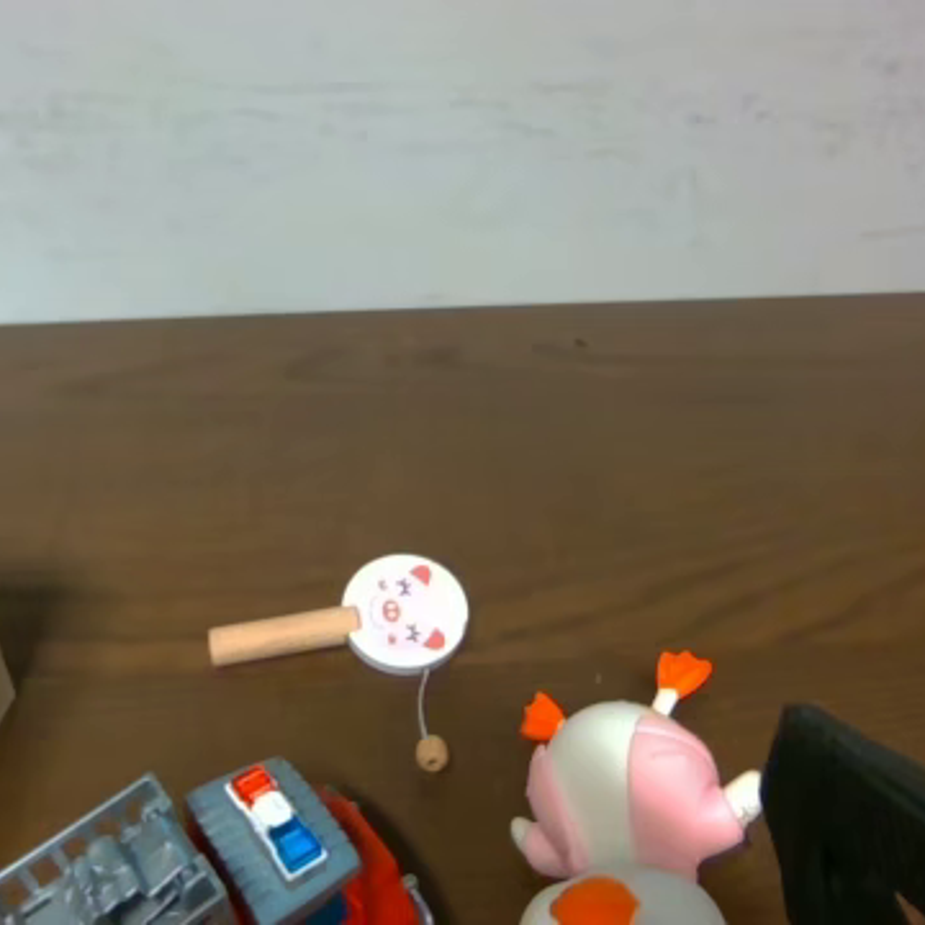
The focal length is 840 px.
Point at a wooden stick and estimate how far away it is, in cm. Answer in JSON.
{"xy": [307, 630], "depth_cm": 32.5}
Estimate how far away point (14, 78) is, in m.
0.516
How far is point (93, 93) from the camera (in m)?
0.524
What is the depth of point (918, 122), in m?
0.564
